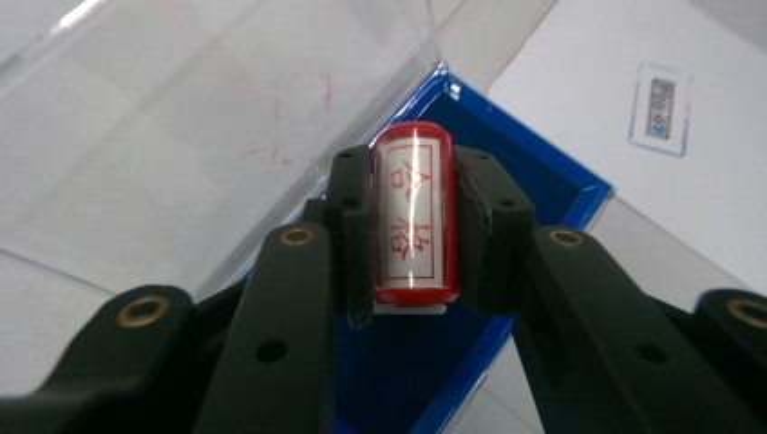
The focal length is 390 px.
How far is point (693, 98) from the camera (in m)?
0.18
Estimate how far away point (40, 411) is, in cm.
4.1
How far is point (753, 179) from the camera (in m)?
0.17
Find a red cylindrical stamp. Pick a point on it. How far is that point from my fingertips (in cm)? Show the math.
Where the fingertips would meet: pixel (401, 200), depth ≈ 10.8 cm
Red cylindrical stamp: pixel (413, 174), depth ≈ 10.3 cm
Forward = object depth − fingertip depth = 10.3 − 10.8 = -0.5 cm
Right of the fingertips ≈ 0.3 cm
Down from the fingertips ≈ -0.7 cm
Distance = √(forward² + right² + down²) = √((-0.5)² + 0.3² + (-0.7)²) = 0.9 cm
